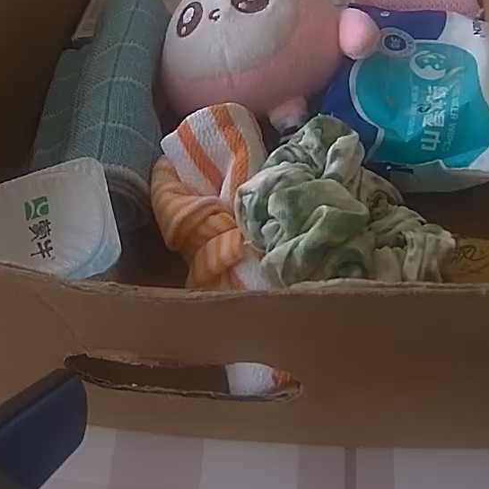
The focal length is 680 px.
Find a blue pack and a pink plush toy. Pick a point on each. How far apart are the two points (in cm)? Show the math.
Blue pack: pixel (425, 100), depth: about 28.9 cm
Pink plush toy: pixel (260, 39), depth: about 28.5 cm
Difference in the image plane: about 7.7 cm
Depth difference = 28.9 - 28.5 = 0.4 cm
Total distance = sqrt(difference in the image plane^2 + depth difference^2) = sqrt(7.7^2 + 0.4^2) = 7.7 cm
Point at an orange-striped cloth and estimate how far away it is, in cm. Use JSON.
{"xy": [215, 148], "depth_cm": 25.6}
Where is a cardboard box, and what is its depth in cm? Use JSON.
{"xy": [390, 362], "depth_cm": 17.9}
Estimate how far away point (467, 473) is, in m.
0.225
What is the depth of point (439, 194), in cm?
29.8
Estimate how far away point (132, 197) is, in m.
0.264
